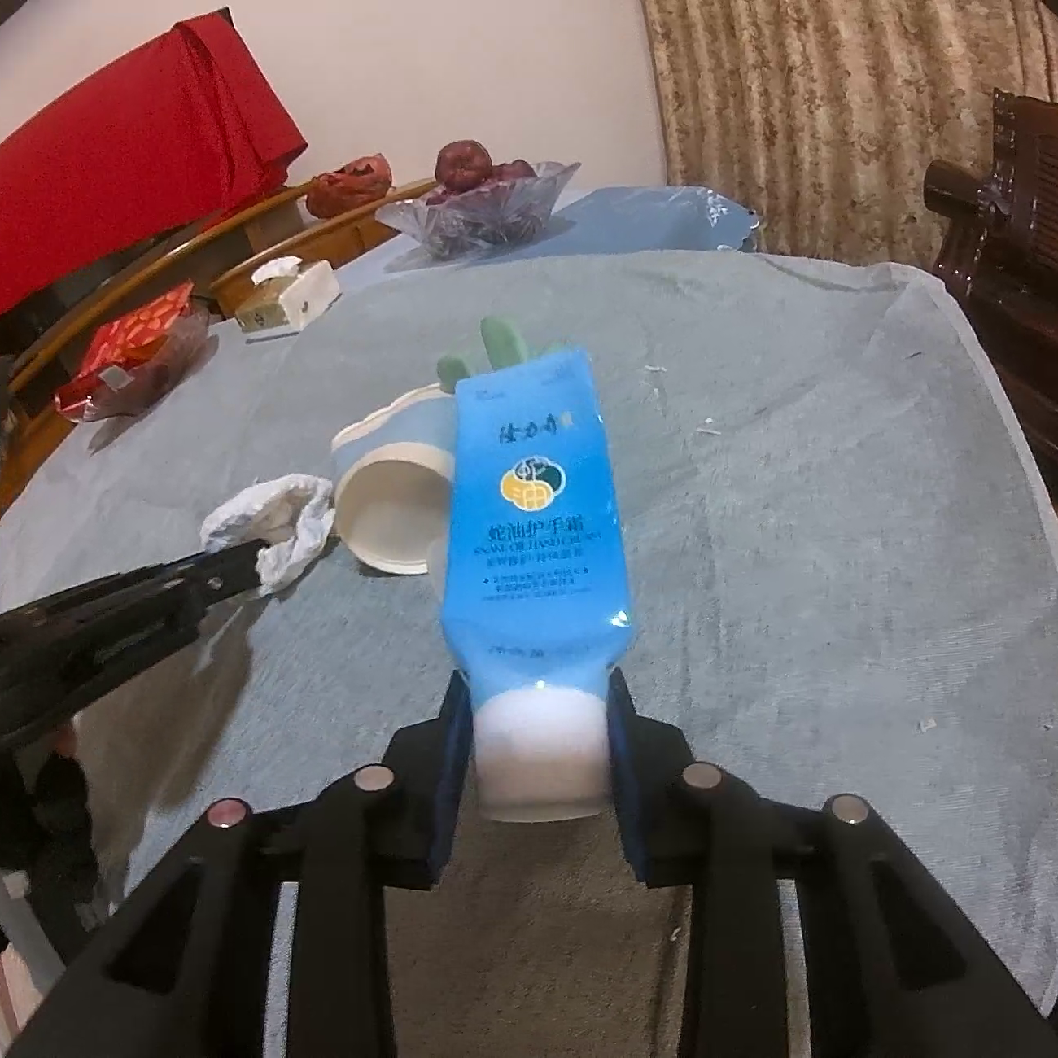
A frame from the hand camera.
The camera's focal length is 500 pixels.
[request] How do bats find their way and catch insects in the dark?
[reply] Many bats use echolocation, making high-pitched calls and listening for the echoes.
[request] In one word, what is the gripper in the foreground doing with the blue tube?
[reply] Holding
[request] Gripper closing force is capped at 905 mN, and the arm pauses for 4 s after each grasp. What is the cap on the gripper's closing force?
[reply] 905 mN
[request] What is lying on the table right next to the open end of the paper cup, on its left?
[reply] A crumpled white tissue or cloth is lying next to the cup.
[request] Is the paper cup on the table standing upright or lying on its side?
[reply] lying on its side
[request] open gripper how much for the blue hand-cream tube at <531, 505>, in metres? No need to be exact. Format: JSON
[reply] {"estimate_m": 0.05}
